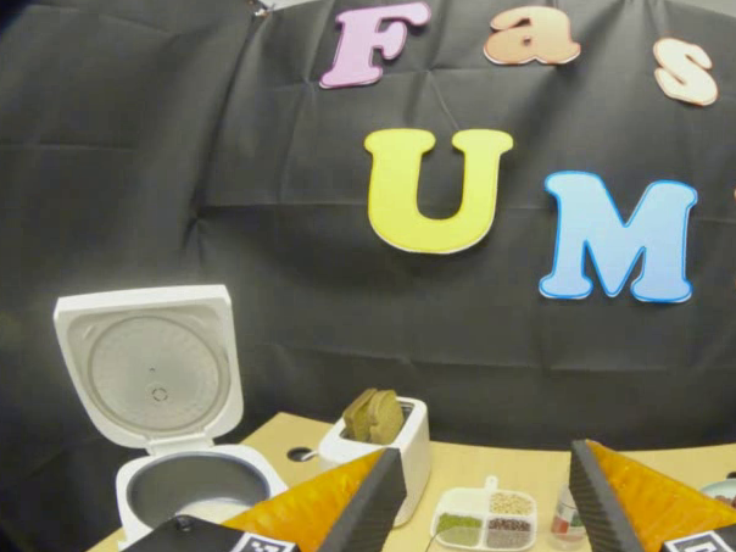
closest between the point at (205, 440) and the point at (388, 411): the point at (205, 440)
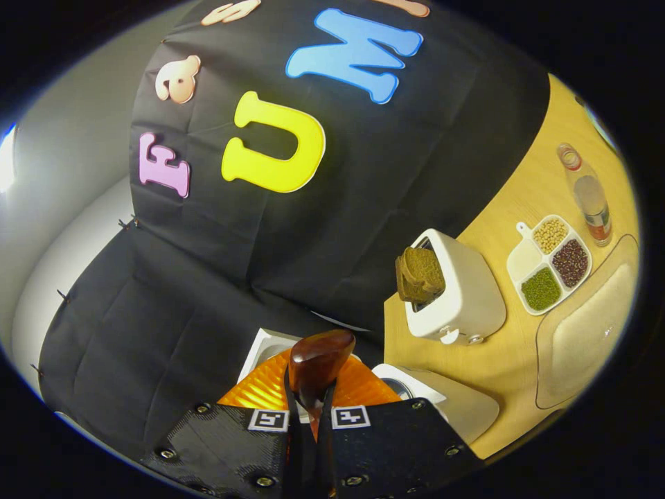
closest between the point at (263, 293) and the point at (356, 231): the point at (356, 231)
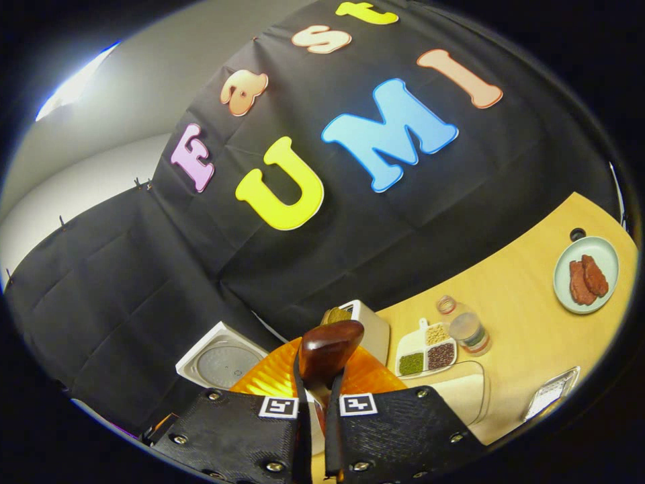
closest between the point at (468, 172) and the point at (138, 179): the point at (468, 172)
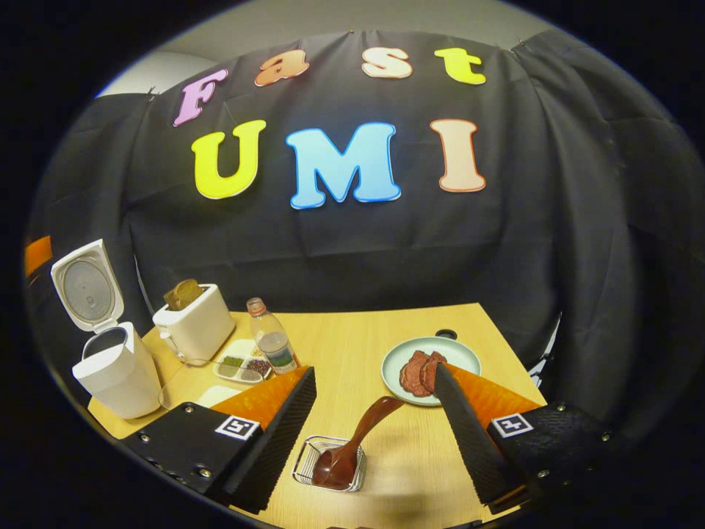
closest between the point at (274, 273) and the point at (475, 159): the point at (475, 159)
